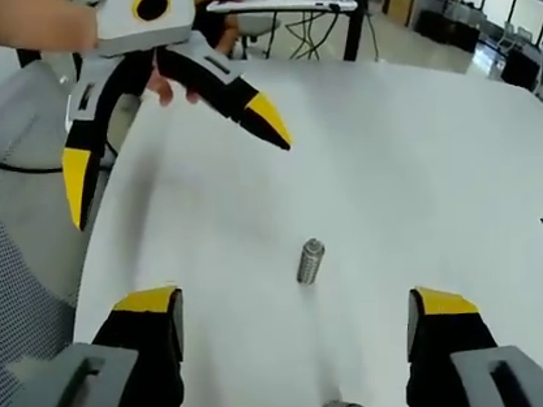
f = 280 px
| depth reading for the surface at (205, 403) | 163 mm |
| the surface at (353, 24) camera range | 574 mm |
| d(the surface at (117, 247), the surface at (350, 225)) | 239 mm |
